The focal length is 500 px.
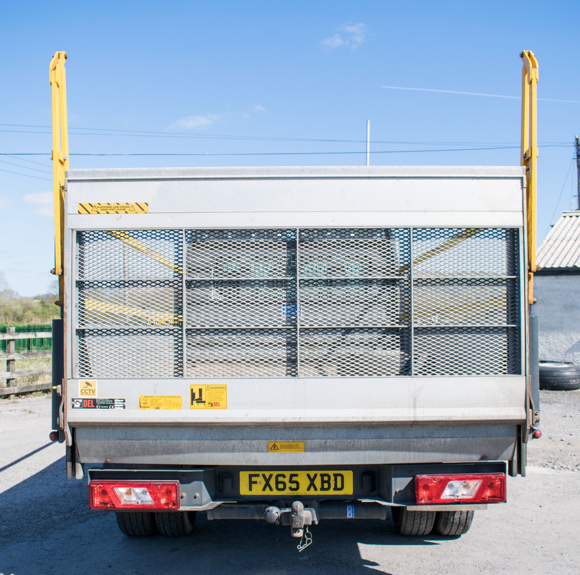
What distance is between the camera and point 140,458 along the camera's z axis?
312 centimetres

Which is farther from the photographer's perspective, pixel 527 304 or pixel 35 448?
pixel 35 448

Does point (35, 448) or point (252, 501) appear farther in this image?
point (35, 448)

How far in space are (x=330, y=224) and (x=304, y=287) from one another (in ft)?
1.36

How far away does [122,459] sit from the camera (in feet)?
10.3

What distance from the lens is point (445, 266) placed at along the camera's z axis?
311cm

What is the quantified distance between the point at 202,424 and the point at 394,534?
2.14 meters

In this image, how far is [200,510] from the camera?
3.24 m

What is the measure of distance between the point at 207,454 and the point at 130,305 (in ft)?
3.38

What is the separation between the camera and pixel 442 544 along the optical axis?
3.93 m

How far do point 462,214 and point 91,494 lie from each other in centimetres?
288

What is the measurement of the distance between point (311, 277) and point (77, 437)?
1759mm

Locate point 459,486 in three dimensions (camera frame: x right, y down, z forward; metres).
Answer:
(1.04, 1.23, 3.11)

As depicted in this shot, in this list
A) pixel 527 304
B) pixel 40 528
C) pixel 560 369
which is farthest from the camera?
pixel 560 369

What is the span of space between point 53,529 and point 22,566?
70 centimetres

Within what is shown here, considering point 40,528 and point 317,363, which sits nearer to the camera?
point 317,363

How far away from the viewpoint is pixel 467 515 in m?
3.82

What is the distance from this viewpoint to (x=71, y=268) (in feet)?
10.1

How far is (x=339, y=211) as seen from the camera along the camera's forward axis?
121 inches

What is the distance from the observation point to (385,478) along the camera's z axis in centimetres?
318

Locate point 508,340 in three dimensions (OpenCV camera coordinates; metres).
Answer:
(1.35, 0.33, 3.11)

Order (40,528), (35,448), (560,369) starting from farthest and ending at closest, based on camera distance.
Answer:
(560,369) > (35,448) > (40,528)

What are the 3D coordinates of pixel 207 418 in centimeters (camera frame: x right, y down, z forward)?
(-49, 78, 301)
